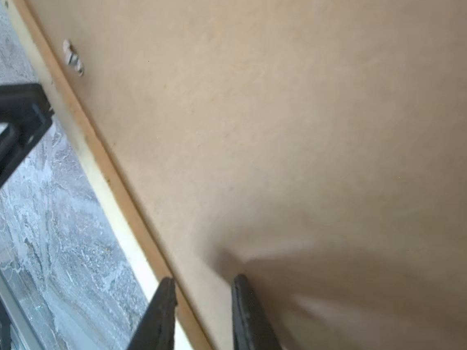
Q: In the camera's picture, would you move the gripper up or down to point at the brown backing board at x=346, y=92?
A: Up
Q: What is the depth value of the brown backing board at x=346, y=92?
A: 6.8 cm
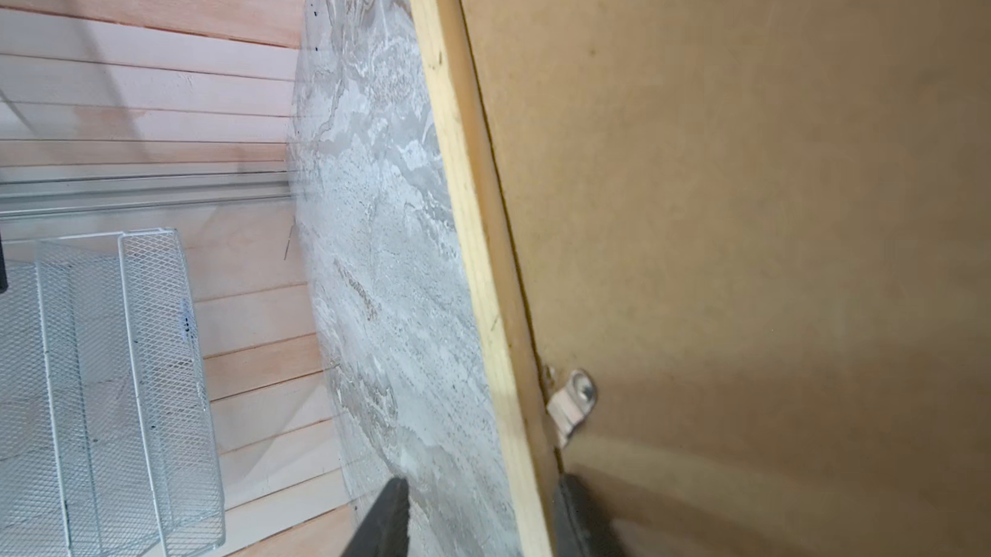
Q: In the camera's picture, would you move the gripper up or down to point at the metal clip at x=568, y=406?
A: Up
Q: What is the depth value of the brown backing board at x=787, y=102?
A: 4.9 cm
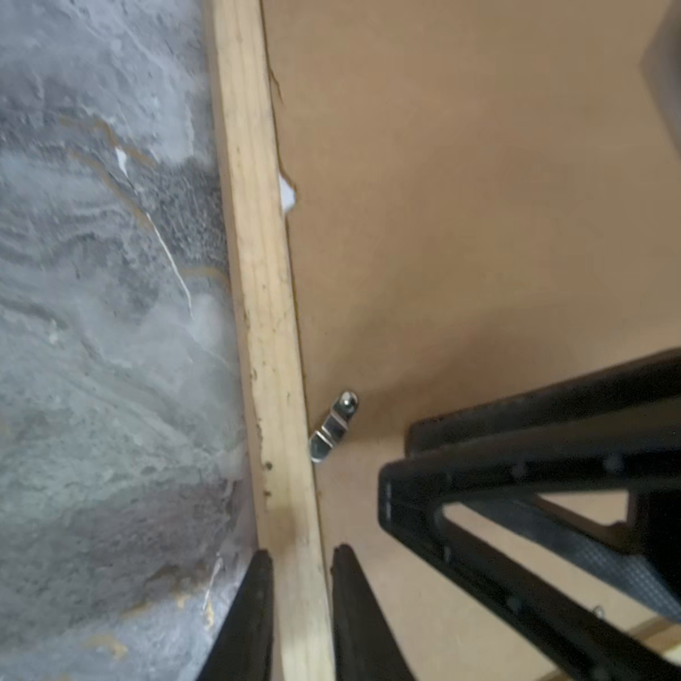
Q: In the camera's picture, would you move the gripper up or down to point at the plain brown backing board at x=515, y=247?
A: Up
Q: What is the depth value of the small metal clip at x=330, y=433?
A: 12.3 cm
